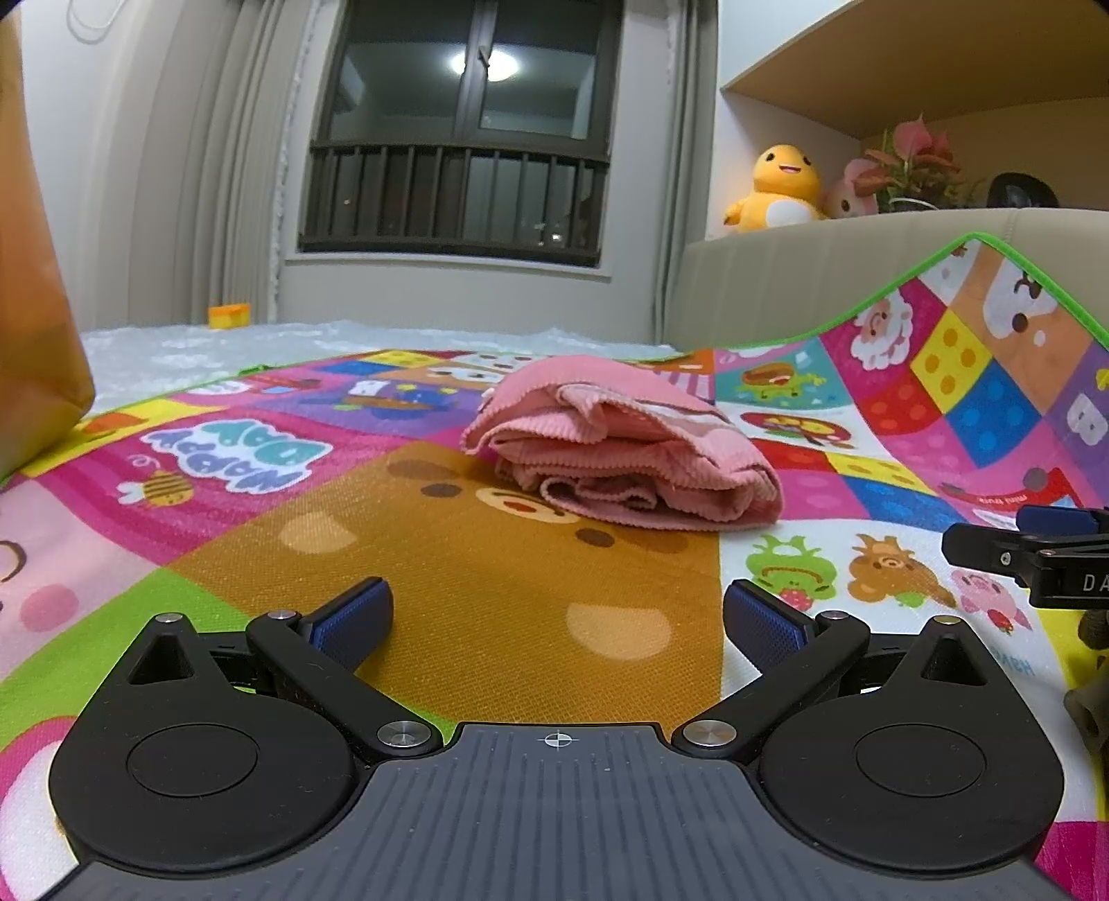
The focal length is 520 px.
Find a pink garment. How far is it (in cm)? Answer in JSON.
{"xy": [610, 442], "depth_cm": 25.1}
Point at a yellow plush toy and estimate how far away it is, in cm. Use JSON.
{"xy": [787, 183], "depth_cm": 116.5}
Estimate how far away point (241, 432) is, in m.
0.31
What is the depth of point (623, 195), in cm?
204.0
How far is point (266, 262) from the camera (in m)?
1.84
